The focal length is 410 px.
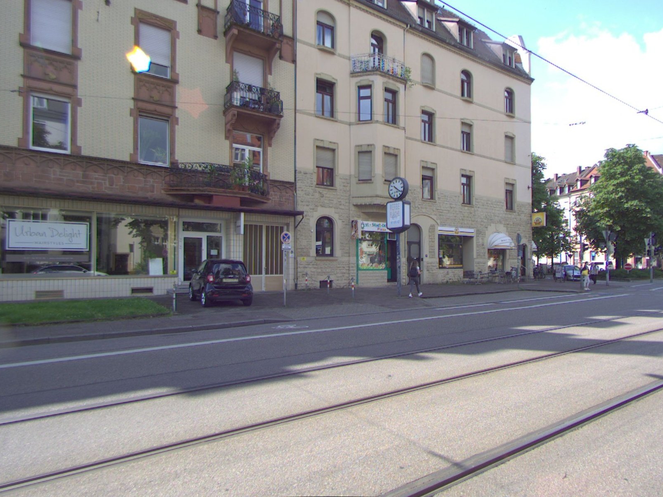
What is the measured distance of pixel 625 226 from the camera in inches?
1634

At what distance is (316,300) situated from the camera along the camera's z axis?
1495 cm

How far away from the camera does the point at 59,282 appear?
14.6m

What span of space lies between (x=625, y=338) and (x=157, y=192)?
1579 centimetres

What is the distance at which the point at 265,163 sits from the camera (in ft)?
63.1

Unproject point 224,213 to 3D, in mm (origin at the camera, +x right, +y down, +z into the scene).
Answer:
(-4723, -1468, 18060)

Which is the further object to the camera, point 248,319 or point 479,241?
point 479,241

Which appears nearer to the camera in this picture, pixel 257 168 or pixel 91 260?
pixel 91 260

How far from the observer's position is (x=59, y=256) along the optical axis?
14562 millimetres

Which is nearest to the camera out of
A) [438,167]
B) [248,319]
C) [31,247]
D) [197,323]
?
[197,323]

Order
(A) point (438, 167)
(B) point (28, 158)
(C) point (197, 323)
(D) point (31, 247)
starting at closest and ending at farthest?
1. (C) point (197, 323)
2. (B) point (28, 158)
3. (D) point (31, 247)
4. (A) point (438, 167)

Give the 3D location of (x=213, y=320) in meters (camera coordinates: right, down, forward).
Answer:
(-3.11, 1.82, 10.75)

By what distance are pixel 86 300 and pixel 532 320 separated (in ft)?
40.8

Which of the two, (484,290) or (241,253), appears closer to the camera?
(241,253)

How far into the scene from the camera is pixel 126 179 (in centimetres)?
1590

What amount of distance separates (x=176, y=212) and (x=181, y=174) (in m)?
1.51

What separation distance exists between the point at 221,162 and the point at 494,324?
495 inches

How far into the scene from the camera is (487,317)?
36.7 feet

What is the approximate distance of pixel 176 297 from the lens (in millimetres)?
14734

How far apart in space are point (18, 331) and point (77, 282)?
679 centimetres

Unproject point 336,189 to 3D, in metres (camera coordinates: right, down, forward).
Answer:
(0.27, -2.96, 21.53)

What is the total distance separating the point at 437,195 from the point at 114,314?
20405mm

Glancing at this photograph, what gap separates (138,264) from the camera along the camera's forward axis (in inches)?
735
